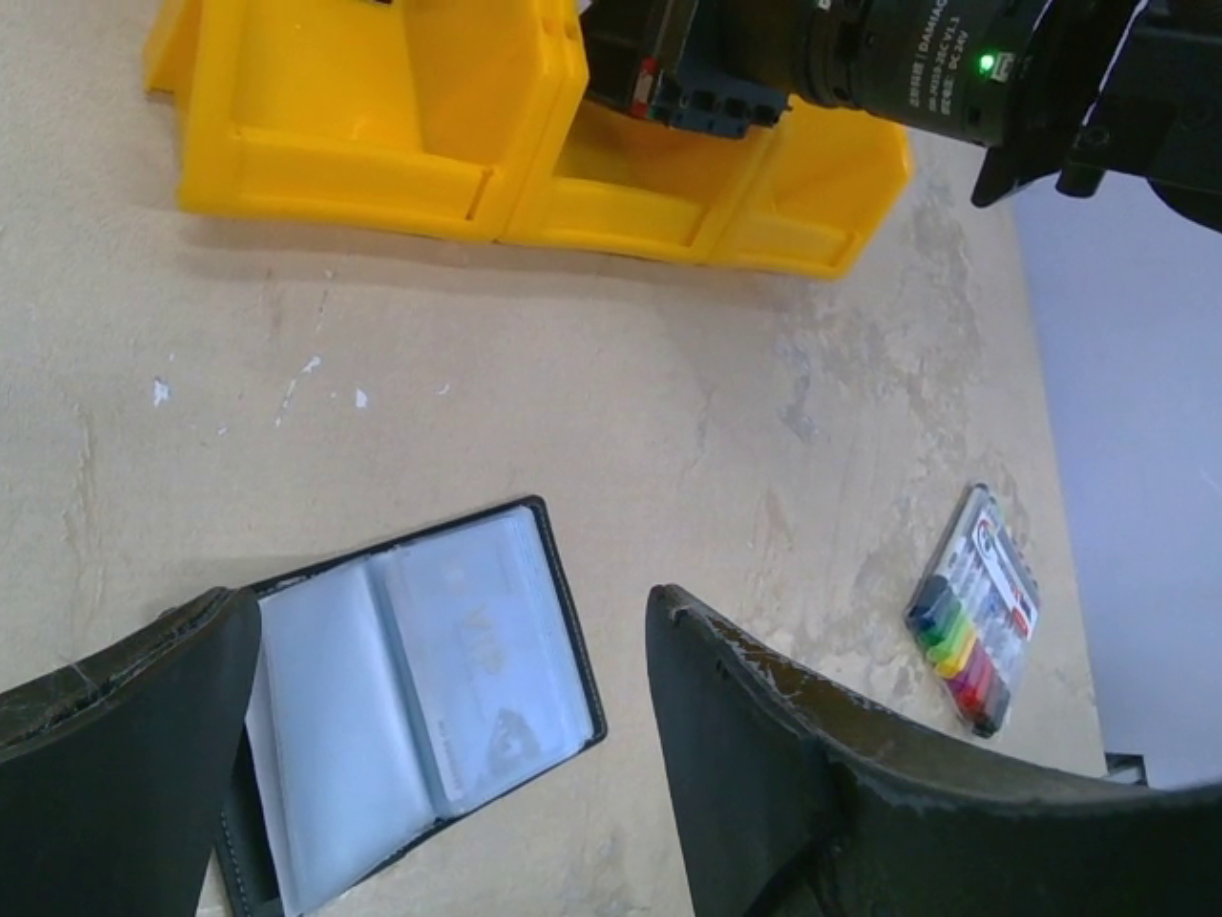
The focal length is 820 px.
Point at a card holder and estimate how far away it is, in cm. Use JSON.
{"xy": [426, 705], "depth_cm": 28.5}
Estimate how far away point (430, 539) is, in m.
0.300
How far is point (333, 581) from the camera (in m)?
0.275
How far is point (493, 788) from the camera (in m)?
0.294
